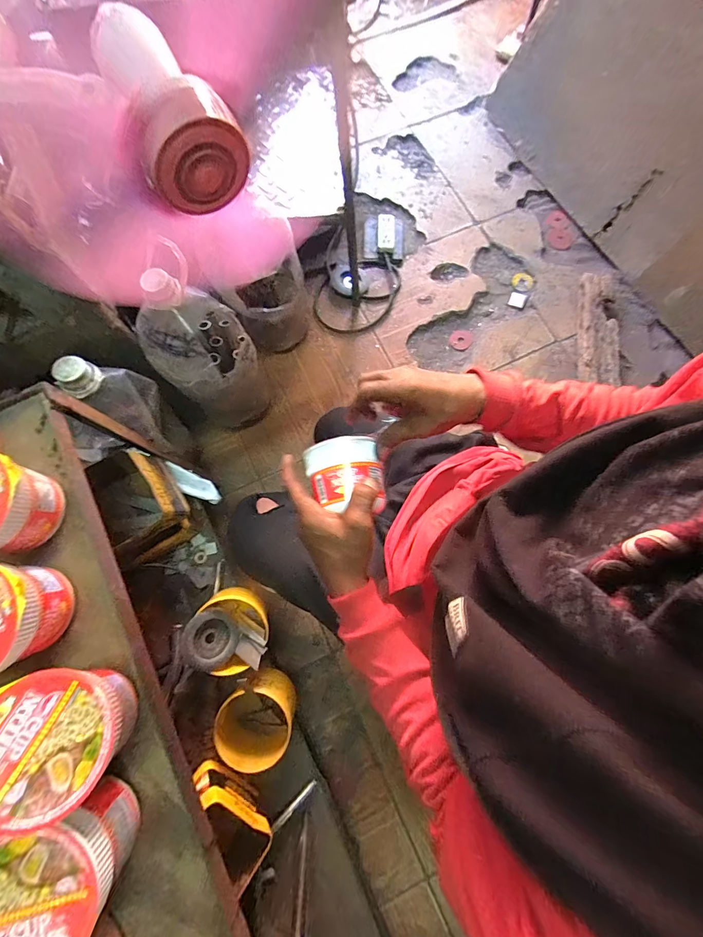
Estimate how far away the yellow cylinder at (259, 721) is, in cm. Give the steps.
Opposite edges: (259, 669), (259, 774)
Real size: about 16.1 cm
Size in pixels = 774 - 669 = 105 px
Focal length: about 360 px
Depth = focal length * real size / size in pixels = 360 * 16.1 / 105 = 55.2 cm
